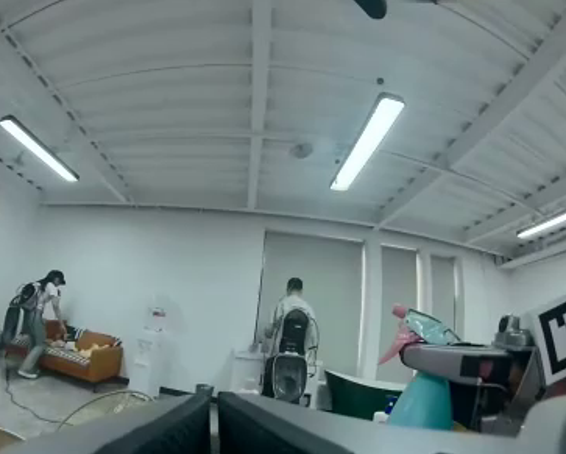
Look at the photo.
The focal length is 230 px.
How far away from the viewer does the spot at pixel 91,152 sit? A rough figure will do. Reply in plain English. The spot at pixel 91,152 sits about 2.1 m away.
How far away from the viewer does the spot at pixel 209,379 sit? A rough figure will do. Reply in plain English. The spot at pixel 209,379 sits about 2.4 m away.
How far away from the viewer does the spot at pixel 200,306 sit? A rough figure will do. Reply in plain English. The spot at pixel 200,306 sits about 2.8 m away.
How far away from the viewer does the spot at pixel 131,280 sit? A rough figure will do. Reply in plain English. The spot at pixel 131,280 sits about 2.7 m away.
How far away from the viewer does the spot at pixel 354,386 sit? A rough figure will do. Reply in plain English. The spot at pixel 354,386 sits about 2.3 m away.
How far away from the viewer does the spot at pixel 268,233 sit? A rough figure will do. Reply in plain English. The spot at pixel 268,233 sits about 3.4 m away.
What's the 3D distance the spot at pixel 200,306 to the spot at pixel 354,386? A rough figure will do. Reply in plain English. Around 2.1 m.
